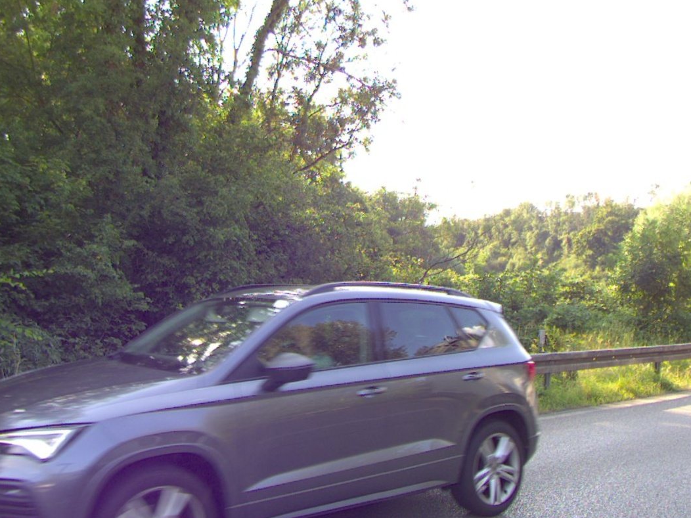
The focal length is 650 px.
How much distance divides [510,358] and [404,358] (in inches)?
49.3

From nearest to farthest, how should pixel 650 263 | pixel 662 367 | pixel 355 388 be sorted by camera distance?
pixel 355 388
pixel 662 367
pixel 650 263

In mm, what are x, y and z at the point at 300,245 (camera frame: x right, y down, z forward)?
(-1248, -334, 17287)

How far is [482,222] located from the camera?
25119 mm

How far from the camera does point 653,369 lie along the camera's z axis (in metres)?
13.3

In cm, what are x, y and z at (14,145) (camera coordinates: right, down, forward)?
(-738, -244, 1378)

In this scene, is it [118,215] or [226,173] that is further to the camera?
[226,173]

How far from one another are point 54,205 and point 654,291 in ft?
55.5

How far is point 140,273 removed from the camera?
15.1m

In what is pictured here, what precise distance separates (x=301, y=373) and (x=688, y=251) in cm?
1958

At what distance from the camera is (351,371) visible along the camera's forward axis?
3.97m

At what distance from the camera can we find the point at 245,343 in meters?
5.13

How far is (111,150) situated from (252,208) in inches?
247

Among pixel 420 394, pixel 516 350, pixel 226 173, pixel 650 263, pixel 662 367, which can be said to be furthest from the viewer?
pixel 650 263

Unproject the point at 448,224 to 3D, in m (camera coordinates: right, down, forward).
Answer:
(3.56, -1.15, 23.62)

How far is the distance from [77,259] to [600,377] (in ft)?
30.9

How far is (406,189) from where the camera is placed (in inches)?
1048

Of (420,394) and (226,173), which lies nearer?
(420,394)

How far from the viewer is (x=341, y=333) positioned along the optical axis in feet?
19.0

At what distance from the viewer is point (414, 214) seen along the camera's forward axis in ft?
86.6

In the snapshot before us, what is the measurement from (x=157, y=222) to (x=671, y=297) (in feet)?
47.8

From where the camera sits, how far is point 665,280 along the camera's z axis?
67.4ft
